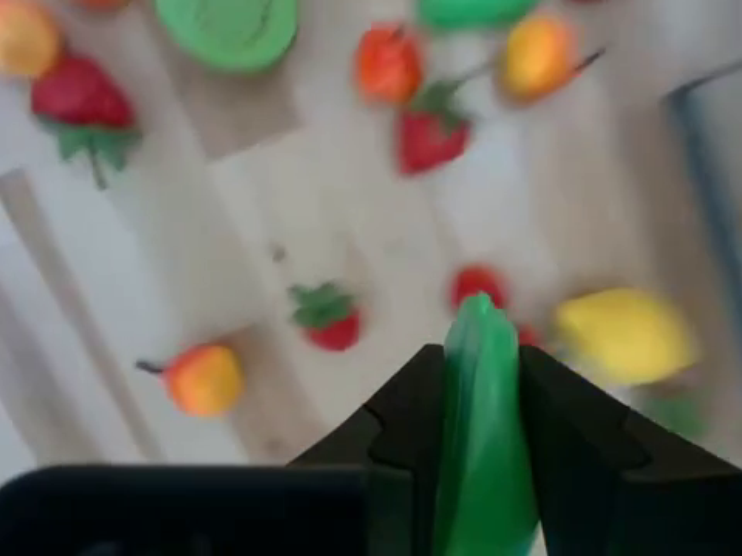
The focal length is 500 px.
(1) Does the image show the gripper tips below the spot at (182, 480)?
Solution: no
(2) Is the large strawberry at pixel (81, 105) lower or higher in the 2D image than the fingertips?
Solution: higher
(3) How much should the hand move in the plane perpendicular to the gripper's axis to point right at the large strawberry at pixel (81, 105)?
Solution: 14.2 cm to the left; 5.2 cm up
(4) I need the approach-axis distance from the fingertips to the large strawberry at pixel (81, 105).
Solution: 10.1 cm
